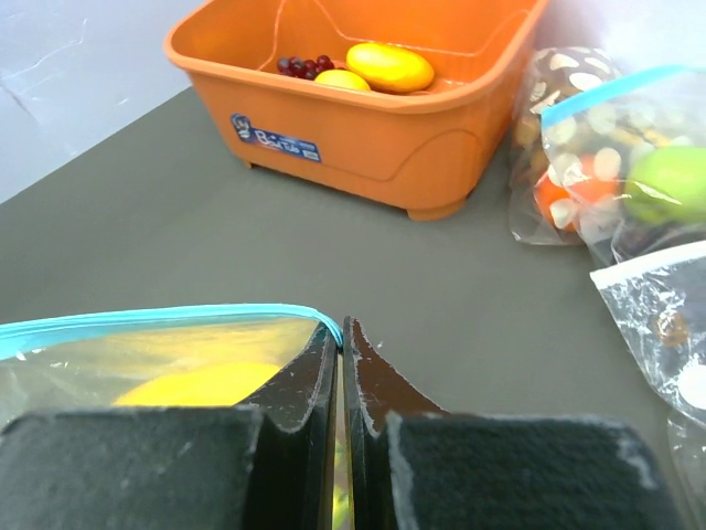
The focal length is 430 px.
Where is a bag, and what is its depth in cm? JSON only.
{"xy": [623, 182], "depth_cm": 38.1}
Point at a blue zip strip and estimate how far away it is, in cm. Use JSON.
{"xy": [581, 102], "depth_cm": 33.2}
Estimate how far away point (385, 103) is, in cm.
34.9
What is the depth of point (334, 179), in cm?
49.0
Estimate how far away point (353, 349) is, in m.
0.111
